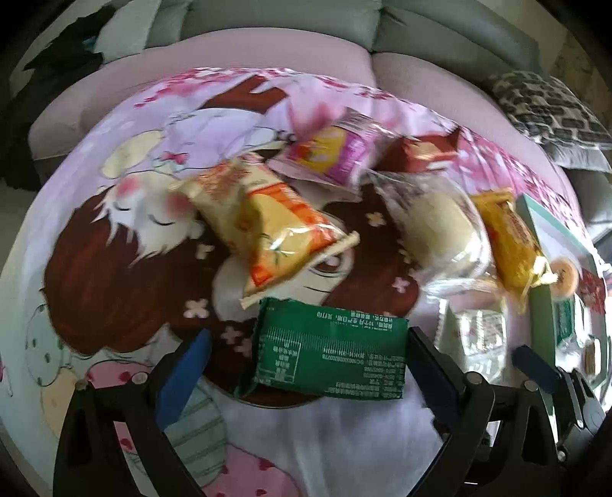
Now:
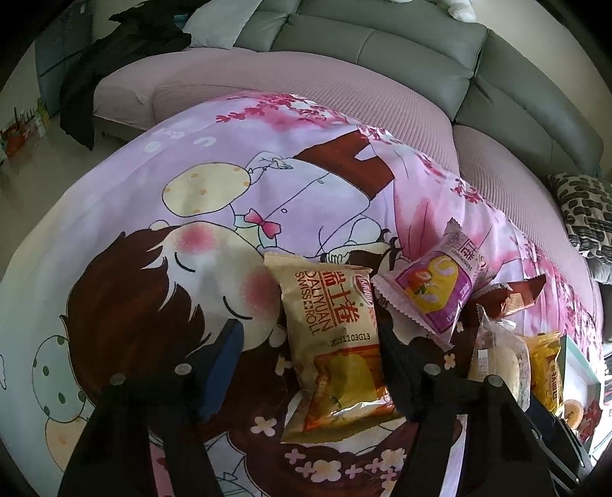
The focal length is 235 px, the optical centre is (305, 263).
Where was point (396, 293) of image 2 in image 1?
[292, 167]
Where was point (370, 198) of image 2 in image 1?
[263, 114]
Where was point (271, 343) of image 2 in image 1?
[191, 237]
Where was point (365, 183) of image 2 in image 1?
[258, 106]
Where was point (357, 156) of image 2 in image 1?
[252, 91]
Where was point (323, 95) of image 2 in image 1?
[228, 59]
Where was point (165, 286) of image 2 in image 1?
[109, 227]
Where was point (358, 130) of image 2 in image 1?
[256, 74]
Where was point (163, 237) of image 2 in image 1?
[104, 196]
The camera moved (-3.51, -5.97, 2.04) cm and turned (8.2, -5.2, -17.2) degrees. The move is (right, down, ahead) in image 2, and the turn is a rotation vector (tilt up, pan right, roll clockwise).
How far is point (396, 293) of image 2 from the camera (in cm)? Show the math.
Match in image 1: (292, 167)
Lens distortion: too large to triangulate
Depth by eye ≈ 13.4 cm
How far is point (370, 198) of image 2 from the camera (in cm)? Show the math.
Match in image 1: (263, 114)
Lens distortion: too large to triangulate
Depth by eye ≈ 18.2 cm
